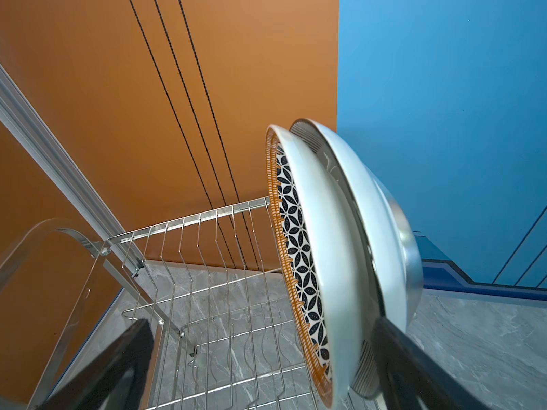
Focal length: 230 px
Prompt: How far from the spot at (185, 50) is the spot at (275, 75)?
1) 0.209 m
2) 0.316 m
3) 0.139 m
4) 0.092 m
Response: 3)

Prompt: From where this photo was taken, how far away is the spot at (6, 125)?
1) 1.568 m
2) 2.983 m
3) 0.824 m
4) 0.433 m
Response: 4)

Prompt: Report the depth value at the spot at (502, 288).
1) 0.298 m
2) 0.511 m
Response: 2)

